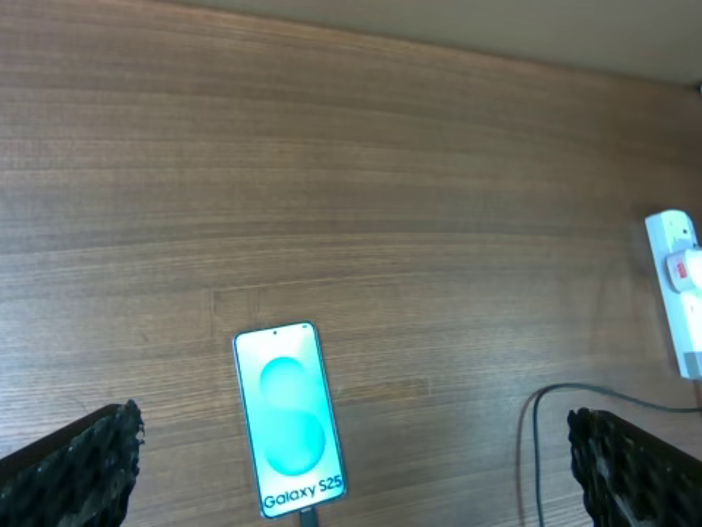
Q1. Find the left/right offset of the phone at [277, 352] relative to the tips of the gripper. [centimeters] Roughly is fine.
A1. Looks like 7 centimeters left.

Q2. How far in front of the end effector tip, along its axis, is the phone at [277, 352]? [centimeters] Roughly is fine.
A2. Something like 25 centimeters.

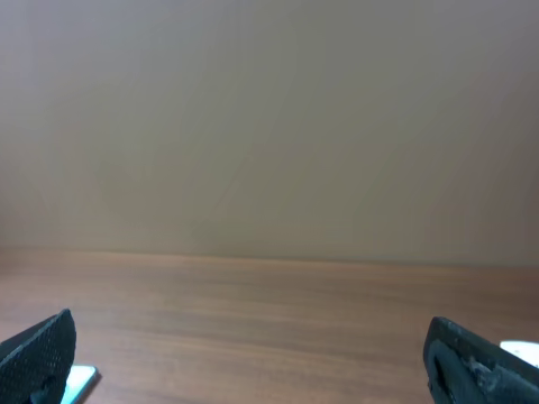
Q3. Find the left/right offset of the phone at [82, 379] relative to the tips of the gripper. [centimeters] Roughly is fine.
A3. Looks like 20 centimeters left.

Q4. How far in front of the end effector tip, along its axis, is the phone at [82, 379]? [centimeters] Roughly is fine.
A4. Something like 22 centimeters.

